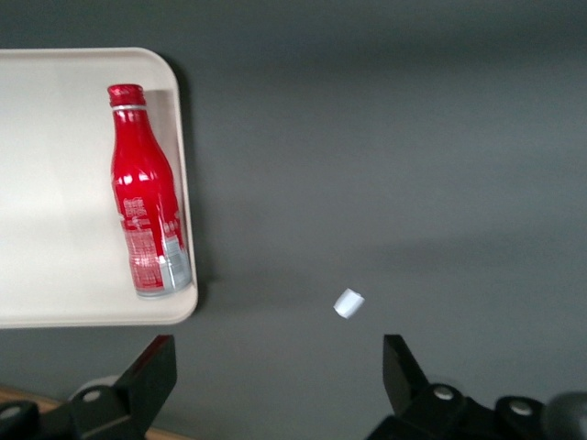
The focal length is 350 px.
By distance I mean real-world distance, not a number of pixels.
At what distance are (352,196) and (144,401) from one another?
27.2 centimetres

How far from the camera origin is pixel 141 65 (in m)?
0.32

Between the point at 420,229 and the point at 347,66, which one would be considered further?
the point at 420,229

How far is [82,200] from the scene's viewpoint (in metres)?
0.34

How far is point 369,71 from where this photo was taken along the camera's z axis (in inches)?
12.75

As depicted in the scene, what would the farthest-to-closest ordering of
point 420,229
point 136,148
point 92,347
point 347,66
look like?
1. point 92,347
2. point 420,229
3. point 347,66
4. point 136,148

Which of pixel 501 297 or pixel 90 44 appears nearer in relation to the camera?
pixel 90 44

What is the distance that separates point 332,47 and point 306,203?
0.14 meters

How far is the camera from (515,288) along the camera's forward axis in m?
0.38

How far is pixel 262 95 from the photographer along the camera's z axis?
327 millimetres

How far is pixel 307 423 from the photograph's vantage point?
1.356 feet

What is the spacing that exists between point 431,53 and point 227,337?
351 millimetres

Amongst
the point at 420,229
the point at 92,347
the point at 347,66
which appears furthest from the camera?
the point at 92,347

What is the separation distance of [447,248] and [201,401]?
0.32 m

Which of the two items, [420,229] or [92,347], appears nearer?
[420,229]

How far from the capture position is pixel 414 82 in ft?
1.07

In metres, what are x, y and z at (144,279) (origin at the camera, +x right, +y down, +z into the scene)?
(-0.136, 0.052, 0.313)

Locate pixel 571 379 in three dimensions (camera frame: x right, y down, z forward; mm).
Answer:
(318, 185, 407)

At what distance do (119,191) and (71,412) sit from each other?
9.41 inches

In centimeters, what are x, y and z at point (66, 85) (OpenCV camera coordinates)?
(-21.2, -12.3, 32.0)

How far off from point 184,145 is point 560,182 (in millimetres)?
375

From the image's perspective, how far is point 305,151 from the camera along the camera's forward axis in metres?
0.34

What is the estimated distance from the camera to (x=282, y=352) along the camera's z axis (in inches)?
15.37
